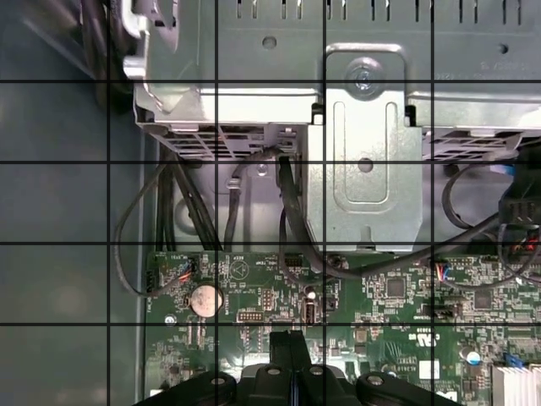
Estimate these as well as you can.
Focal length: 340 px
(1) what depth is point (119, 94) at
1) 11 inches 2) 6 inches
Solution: 2
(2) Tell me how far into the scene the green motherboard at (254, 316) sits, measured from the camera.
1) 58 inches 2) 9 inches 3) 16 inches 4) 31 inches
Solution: 2
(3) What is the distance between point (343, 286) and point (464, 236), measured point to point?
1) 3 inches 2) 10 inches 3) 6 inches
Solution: 1
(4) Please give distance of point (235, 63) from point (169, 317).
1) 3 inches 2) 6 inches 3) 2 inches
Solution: 2
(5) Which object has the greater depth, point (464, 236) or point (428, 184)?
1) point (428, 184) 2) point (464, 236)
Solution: 1
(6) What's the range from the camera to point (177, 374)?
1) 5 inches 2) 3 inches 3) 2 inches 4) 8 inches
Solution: 4
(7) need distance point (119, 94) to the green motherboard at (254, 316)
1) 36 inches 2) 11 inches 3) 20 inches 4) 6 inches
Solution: 4
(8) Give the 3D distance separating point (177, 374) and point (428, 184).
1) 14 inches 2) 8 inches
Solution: 2
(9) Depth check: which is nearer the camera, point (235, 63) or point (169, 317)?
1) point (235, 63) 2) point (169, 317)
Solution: 1
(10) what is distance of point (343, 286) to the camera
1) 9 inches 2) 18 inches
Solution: 1
